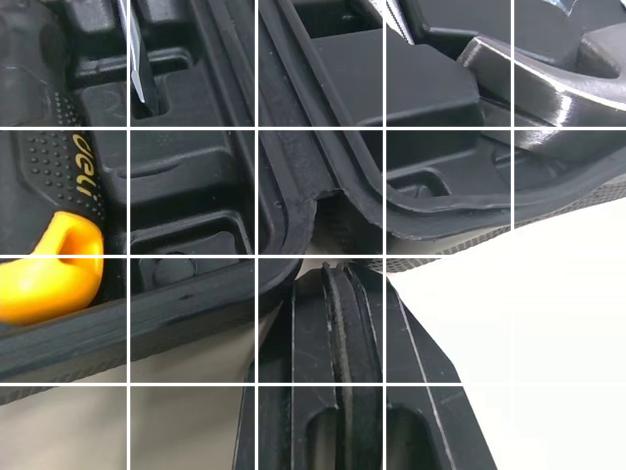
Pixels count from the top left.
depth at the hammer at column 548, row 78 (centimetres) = 9.7
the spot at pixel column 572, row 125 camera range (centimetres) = 10.1
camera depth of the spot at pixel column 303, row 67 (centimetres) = 9.0
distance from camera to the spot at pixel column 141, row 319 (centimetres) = 6.2
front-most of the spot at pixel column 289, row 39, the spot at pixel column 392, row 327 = spot at pixel column 392, row 327
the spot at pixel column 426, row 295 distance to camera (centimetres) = 10.3
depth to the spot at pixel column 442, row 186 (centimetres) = 10.1
